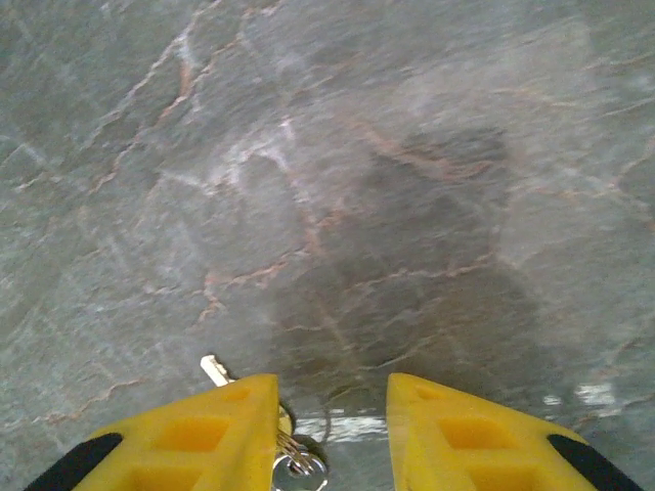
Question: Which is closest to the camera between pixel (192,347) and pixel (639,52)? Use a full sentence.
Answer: In the comparison between pixel (192,347) and pixel (639,52), the closer to the camera is pixel (639,52).

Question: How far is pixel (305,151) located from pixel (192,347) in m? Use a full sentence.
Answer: The distance from pixel (305,151) to pixel (192,347) is 0.059 m.

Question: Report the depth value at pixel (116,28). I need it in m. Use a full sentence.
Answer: Pixel (116,28) is at a depth of 0.097 m.

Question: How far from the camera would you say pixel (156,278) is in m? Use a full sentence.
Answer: The distance from the camera to pixel (156,278) is 0.105 m.

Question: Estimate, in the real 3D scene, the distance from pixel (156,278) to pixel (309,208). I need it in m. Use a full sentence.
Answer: The distance separating pixel (156,278) and pixel (309,208) is roughly 0.047 m.

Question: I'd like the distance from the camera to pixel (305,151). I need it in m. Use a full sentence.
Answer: The distance between the camera and pixel (305,151) comes out to 0.091 m.

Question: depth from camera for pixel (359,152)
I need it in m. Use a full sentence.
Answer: Pixel (359,152) has a depth from the camera of 0.088 m.

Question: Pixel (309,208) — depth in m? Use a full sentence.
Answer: From the viewpoint of this photo, pixel (309,208) is 0.092 m away.

